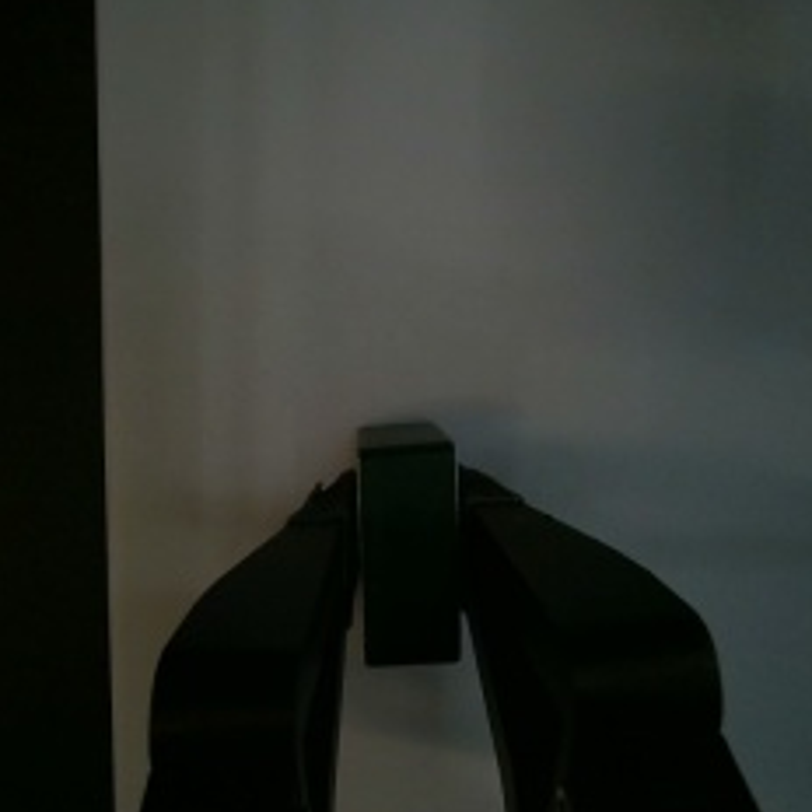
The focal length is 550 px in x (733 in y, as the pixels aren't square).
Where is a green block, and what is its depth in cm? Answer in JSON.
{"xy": [407, 474], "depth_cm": 12.0}
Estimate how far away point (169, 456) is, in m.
0.154
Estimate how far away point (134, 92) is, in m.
0.146
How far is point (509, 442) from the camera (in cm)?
15.5
